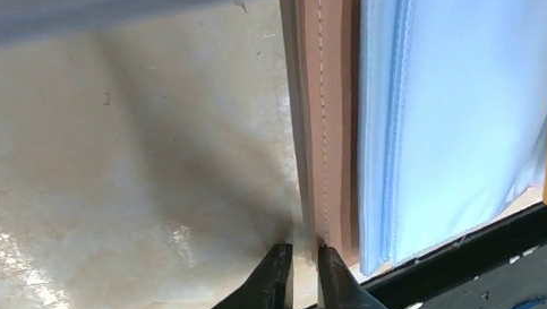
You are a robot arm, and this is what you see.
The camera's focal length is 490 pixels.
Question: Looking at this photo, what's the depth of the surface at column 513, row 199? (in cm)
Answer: 16.4 centimetres

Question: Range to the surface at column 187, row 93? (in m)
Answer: 0.101 metres

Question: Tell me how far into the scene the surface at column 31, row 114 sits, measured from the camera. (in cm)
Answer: 9.1 centimetres

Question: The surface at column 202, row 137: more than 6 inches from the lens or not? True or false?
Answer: false

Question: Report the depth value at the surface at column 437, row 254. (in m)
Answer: 0.216 metres

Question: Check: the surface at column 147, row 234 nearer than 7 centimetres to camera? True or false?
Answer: false

